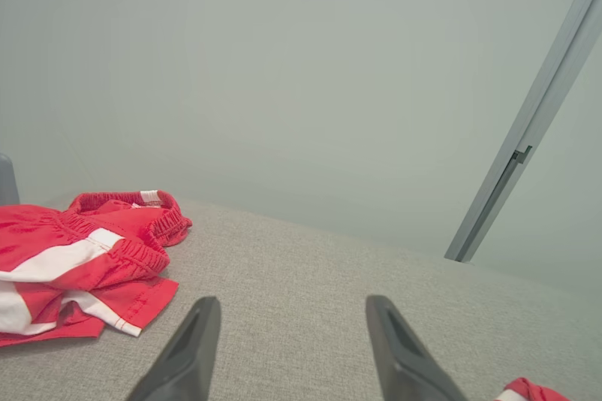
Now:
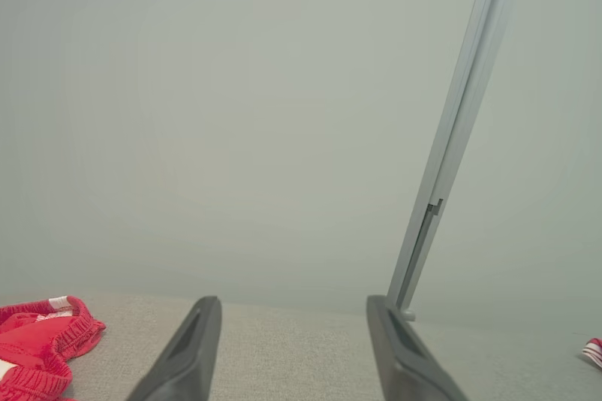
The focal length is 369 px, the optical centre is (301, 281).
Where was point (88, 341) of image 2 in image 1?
[179, 233]
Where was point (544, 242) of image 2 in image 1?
out of view
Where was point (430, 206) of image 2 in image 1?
[516, 153]
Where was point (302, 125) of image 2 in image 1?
[394, 47]
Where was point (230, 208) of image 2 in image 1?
[304, 132]
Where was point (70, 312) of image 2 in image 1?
[160, 206]
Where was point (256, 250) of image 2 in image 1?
[324, 179]
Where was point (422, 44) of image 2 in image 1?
out of view
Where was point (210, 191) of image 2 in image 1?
[287, 111]
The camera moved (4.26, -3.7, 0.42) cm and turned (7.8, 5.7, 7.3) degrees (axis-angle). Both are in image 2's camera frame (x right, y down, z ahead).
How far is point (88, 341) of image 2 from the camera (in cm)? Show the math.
Same point in image 1: (179, 233)
Lens distortion: small
Without the rotation = (179, 233) rotated by (-7.8, -5.7, -7.3) degrees = (135, 301)
Parallax in x = 135 - 88 = 47 px
Pixels from centre = 135 - 301 = -166 px
Depth = (focal length * move right - pixels from centre * move ahead) / parallax = (369 * 4.26 - (-166) * 0.42) / 47 = (1571.94 - (-69.72)) / 47 = 1641.66 / 47 = 34.9 cm
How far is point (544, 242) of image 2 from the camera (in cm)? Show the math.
Same point in image 1: out of view, so can't triangulate
Depth: about 80.6 cm
